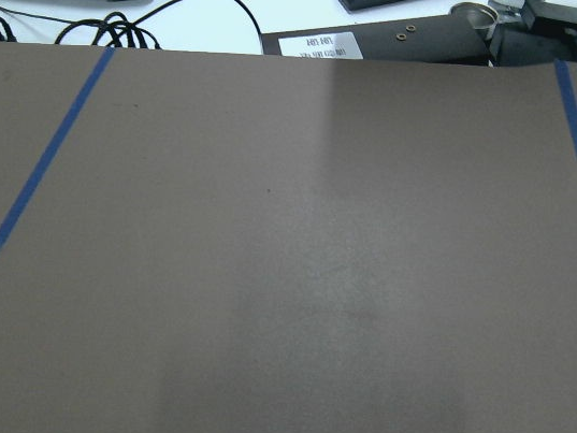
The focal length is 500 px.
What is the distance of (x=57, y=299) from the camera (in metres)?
0.306

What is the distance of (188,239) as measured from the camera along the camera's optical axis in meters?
0.331

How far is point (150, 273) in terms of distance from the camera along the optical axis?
316 mm

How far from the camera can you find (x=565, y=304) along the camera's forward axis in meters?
0.297

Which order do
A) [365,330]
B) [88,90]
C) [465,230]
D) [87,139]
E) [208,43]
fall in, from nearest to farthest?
[365,330]
[465,230]
[87,139]
[88,90]
[208,43]

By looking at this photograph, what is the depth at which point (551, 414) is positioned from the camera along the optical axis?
0.261 metres

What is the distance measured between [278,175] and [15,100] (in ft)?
0.793

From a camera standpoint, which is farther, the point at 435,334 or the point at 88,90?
the point at 88,90

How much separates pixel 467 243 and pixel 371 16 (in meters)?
0.444

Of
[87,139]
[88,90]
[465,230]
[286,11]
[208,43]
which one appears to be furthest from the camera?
[286,11]

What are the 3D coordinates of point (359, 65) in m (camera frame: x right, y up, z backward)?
(0.063, 0.134, -0.436)

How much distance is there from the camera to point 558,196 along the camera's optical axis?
1.132 feet

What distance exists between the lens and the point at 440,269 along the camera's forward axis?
1.027 feet

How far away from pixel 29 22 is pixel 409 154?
0.579 m

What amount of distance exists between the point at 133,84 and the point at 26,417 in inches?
10.82

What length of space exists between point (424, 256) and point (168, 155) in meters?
0.201

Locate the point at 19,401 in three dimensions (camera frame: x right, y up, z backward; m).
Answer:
(-0.145, -0.100, -0.270)

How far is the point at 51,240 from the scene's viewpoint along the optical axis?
1.091 ft

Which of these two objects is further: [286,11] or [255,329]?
[286,11]

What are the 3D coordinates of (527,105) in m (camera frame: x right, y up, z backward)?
(0.192, 0.089, -0.399)

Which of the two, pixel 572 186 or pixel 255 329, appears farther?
pixel 572 186

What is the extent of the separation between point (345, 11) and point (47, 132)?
0.442 m

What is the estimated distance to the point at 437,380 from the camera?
272mm
